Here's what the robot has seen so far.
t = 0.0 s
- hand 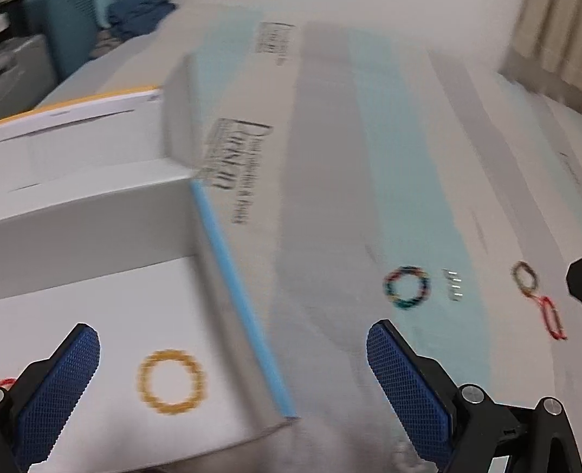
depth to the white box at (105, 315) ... 31.1 cm
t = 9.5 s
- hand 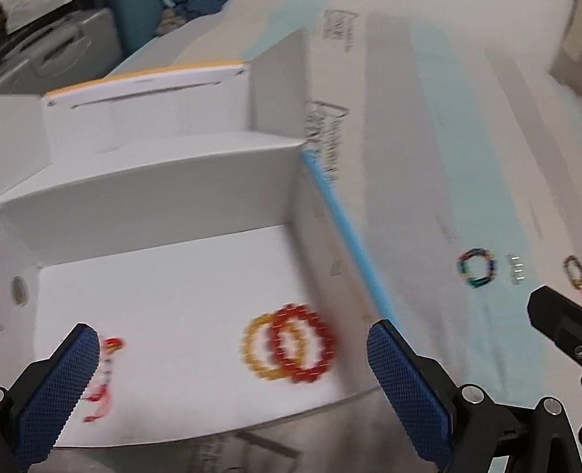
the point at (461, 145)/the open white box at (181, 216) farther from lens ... the point at (461, 145)
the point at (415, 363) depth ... 8.4 cm
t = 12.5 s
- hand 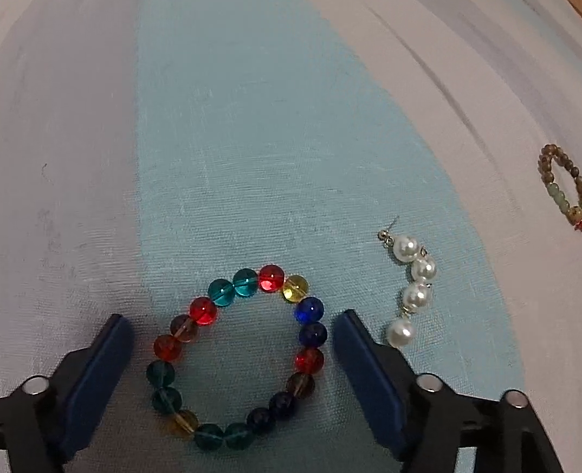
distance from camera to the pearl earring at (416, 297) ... 12.6 cm
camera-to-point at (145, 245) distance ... 11.9 cm
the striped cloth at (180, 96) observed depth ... 15.8 cm
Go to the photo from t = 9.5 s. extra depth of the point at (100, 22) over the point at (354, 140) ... 8.2 cm
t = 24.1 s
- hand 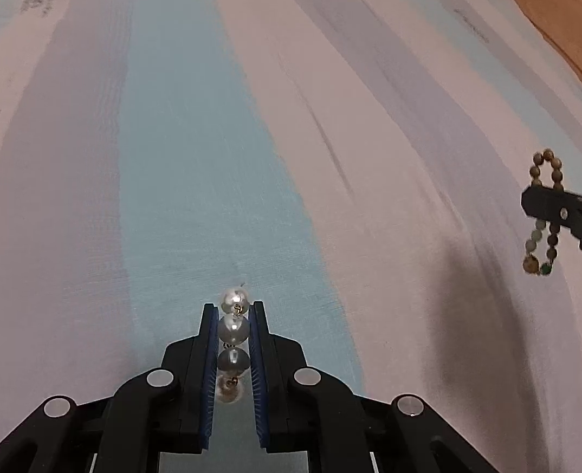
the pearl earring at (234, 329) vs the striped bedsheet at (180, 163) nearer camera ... the pearl earring
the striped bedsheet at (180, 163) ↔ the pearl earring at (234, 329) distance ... 20.7 cm
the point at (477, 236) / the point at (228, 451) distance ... 28.1 cm
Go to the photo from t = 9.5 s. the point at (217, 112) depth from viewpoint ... 49.5 cm
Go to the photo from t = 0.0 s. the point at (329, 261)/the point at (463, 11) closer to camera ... the point at (329, 261)
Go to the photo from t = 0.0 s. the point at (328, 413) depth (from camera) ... 29.6 cm
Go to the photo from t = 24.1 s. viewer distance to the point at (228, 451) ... 17.5 cm
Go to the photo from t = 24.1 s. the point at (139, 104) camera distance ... 30.5 cm
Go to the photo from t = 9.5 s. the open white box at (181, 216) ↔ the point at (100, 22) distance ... 69.2 cm
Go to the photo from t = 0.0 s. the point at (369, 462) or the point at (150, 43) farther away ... the point at (150, 43)
